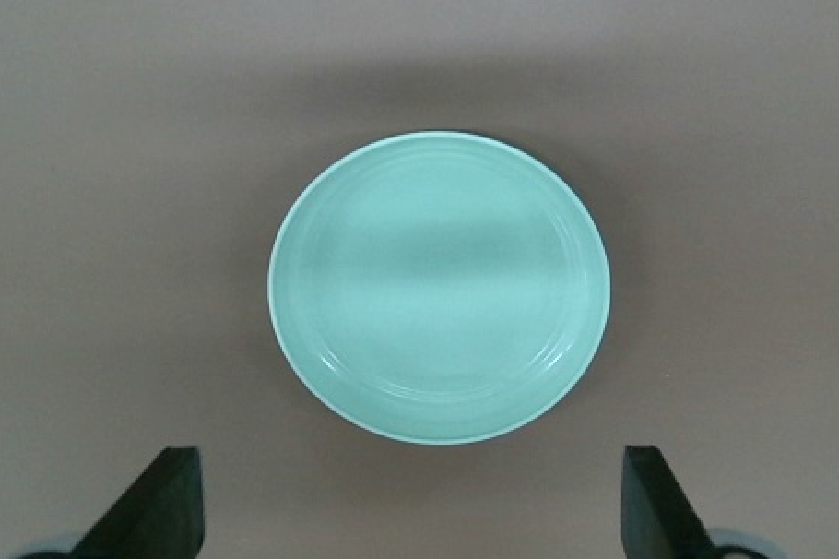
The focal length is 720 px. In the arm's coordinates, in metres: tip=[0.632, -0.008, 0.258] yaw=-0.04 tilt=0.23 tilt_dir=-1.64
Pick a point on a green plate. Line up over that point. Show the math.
Green plate: at (439, 272)
Going straight down, the gripper lands at: (442, 161)
Offset right in the picture ≈ -0.004 m
Offset up in the picture ≈ -0.070 m
Picture right, in the arm's axes = (cos(yaw), sin(yaw)) = (cos(-0.04), sin(-0.04)) = (0.999, -0.040)
Picture up, in the arm's axes = (-sin(yaw), cos(yaw)) = (0.040, 0.999)
Move = offset right · picture right + offset up · picture up = -0.004 · (0.999, -0.040) + (-0.070) · (0.040, 0.999) = (-0.007, -0.070) m
New position = tip + move = (0.632, -0.008) + (-0.007, -0.070) = (0.625, -0.078) m
Distance to move = √((-0.007)² + (-0.070)²) = 0.070 m
Lined up before moving (within 0.02 m)? 0.070 ≥ 0.02, so no
